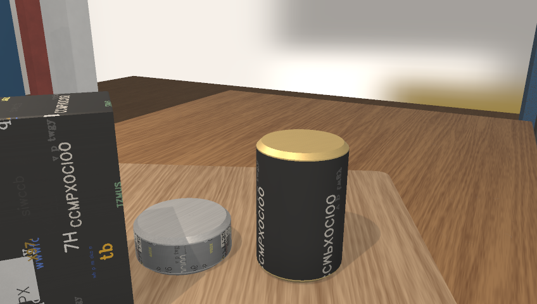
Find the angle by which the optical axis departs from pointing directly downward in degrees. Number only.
72

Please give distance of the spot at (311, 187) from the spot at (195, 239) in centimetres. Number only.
10

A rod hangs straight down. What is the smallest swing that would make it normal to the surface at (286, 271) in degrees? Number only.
90

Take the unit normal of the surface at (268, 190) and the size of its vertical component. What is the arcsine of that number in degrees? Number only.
0

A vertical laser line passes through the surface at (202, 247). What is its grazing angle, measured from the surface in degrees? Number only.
0

